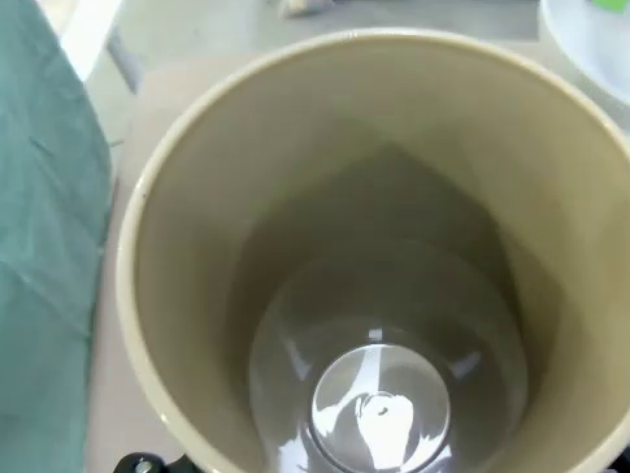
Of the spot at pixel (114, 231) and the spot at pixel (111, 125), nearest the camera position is the spot at pixel (114, 231).
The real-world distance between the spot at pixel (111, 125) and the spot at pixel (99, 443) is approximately 1.54 metres.
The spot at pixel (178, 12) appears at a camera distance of 1.98 metres.
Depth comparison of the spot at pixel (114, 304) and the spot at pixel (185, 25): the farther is the spot at pixel (185, 25).
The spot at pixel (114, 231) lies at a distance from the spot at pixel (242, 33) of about 1.61 metres.
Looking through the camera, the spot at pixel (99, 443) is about 0.40 metres away.
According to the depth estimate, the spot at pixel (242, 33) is 1.86 metres from the camera.
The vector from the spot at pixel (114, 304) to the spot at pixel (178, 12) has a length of 1.94 metres.
